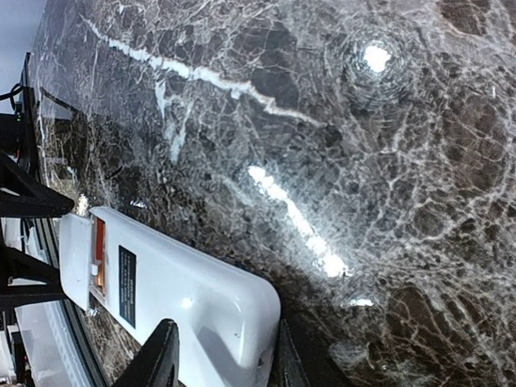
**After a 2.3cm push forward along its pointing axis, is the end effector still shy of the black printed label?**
Yes.

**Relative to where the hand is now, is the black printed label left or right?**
Left.

